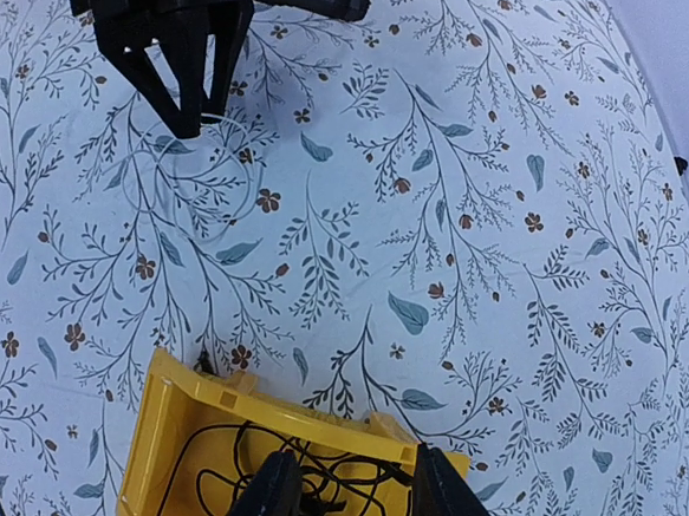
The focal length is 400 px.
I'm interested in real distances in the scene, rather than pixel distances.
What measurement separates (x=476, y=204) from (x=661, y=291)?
0.216 m

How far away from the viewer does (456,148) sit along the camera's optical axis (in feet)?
0.955

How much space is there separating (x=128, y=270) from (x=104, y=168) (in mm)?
80

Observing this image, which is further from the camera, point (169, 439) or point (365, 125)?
point (365, 125)

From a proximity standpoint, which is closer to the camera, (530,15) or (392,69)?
(392,69)

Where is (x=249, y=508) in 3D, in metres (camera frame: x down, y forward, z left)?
(0.049, 0.066, 0.019)

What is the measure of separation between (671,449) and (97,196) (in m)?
0.561

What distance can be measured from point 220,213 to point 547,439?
0.297 m

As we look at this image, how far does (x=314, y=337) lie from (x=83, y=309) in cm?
16.4

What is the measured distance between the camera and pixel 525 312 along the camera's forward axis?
0.913 ft

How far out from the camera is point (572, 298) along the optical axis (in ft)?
0.937

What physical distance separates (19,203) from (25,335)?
0.333 ft

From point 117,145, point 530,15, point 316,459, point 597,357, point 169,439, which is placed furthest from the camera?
point 530,15

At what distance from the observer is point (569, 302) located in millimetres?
285

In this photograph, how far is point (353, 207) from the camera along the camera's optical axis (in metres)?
0.273

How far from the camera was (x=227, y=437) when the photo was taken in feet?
0.767

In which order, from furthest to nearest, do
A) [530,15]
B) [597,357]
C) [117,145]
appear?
[530,15] > [597,357] > [117,145]

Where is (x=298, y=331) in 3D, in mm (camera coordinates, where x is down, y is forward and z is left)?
(47, 256, 30)

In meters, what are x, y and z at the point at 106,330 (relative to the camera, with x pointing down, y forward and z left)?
(0.049, 0.239, 0.162)

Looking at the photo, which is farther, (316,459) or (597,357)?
(597,357)

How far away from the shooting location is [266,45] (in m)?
0.285

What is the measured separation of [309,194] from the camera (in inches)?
10.66

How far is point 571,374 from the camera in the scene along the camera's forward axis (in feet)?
0.906
